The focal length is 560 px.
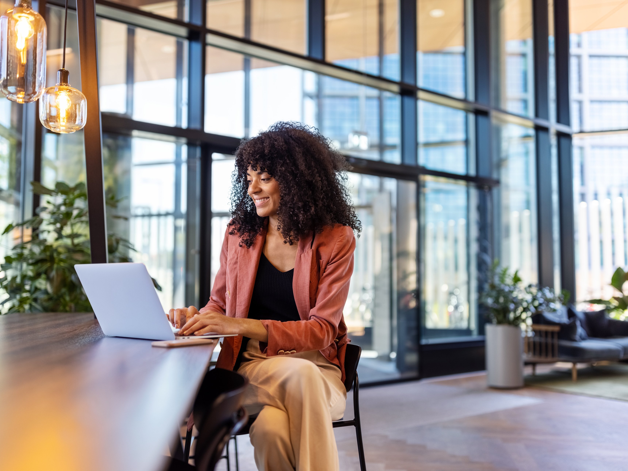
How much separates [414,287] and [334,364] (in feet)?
13.1

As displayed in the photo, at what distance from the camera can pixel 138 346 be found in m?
1.38

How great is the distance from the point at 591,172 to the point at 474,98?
2.24 metres

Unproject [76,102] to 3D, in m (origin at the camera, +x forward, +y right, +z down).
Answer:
(2.03, -0.85, -0.48)

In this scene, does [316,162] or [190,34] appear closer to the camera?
[316,162]

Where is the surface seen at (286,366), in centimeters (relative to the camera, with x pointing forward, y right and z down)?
(151, -7, 35)

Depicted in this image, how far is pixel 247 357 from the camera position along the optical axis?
69.2 inches

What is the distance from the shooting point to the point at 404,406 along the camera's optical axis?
14.6ft

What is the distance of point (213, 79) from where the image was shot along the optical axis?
4.70 metres

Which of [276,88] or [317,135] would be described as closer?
[317,135]

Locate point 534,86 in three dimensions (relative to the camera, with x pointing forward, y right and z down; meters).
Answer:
(7.28, 2.88, -1.95)

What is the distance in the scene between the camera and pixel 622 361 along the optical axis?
6830 millimetres

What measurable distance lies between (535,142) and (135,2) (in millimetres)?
5247

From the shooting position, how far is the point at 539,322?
581 centimetres

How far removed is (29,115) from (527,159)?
5.77 metres

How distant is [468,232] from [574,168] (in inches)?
95.1

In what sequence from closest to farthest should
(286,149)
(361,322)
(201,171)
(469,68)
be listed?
(286,149), (201,171), (361,322), (469,68)

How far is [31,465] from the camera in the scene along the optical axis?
0.54 meters

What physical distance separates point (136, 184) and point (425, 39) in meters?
3.71

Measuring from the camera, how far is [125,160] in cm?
421

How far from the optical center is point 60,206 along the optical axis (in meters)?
3.50

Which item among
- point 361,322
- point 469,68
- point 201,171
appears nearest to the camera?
point 201,171

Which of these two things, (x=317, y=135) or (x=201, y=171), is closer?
(x=317, y=135)
